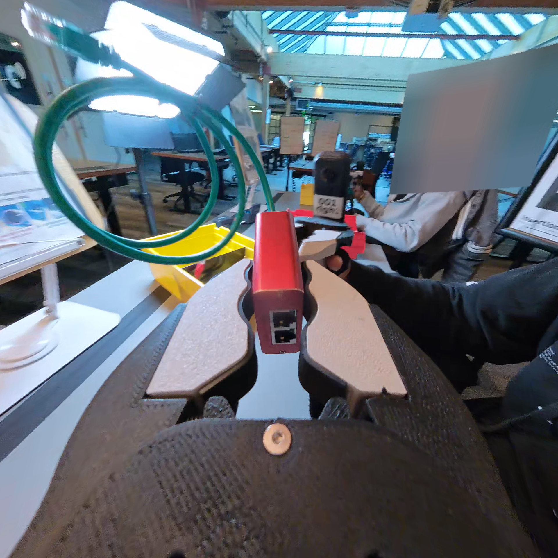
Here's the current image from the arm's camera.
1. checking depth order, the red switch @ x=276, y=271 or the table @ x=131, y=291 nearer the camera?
red switch
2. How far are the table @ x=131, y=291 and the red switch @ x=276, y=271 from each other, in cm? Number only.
55.1
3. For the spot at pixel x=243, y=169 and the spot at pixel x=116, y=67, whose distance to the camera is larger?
spot at pixel x=243, y=169
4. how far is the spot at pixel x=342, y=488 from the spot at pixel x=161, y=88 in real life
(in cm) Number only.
15.5
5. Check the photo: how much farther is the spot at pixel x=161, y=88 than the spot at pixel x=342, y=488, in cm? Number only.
6.3
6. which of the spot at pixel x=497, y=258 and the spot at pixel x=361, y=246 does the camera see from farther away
spot at pixel x=497, y=258
